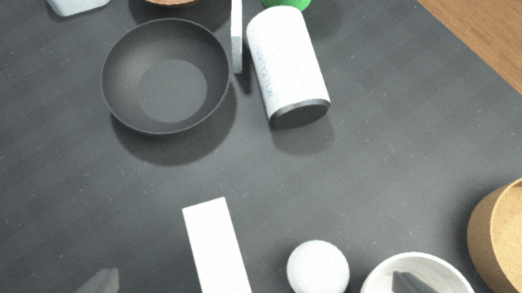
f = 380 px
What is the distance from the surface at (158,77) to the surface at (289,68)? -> approximately 0.163 m
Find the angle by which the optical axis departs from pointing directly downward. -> approximately 19 deg
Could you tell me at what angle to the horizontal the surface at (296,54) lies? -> approximately 10 deg
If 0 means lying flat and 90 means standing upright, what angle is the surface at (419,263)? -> approximately 79 deg
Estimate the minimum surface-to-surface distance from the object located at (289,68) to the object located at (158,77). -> approximately 0.028 m
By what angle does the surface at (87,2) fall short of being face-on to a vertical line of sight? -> approximately 90 deg
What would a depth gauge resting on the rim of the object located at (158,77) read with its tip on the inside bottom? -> approximately 0.040 m
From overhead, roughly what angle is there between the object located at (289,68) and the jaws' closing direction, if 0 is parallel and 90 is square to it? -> approximately 78 deg
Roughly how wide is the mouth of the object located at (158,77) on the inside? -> approximately 0.140 m
